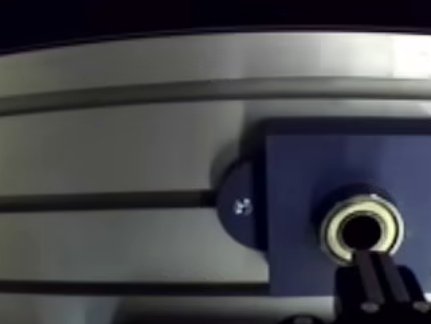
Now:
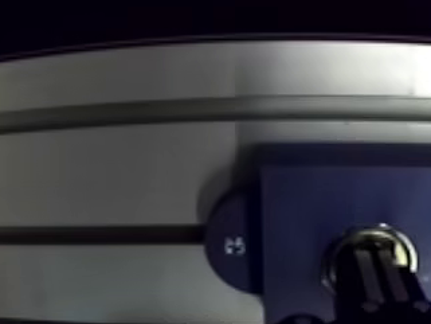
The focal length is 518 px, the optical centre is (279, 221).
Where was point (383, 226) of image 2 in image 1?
[371, 191]
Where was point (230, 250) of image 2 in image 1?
[239, 211]
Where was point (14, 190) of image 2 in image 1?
[44, 162]
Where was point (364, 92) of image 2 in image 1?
[351, 74]
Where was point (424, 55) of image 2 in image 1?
[403, 42]
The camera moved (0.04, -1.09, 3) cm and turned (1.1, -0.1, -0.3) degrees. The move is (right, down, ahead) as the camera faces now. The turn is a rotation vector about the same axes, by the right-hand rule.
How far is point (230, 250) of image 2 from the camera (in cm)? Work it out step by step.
Same point in image 1: (239, 211)
Lens distortion: small
With the camera's turn undone = (239, 211) rotated by (-1.1, 0.1, 0.3) degrees = (240, 221)
Parallax in y = 221 - 250 = -29 px
Pixels from centre = 221 - 221 = 0 px
Depth = (focal length * move down - pixels from centre * move ahead) / parallax = (518 * (-1.09) - 0 * 3) / (-29) = (-564.62 - 0) / (-29) = -564.62 / (-29) = 19.5 cm
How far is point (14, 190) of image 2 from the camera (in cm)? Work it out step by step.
Same point in image 1: (44, 162)
Lens distortion: too large to triangulate
Estimated depth: about 19.1 cm
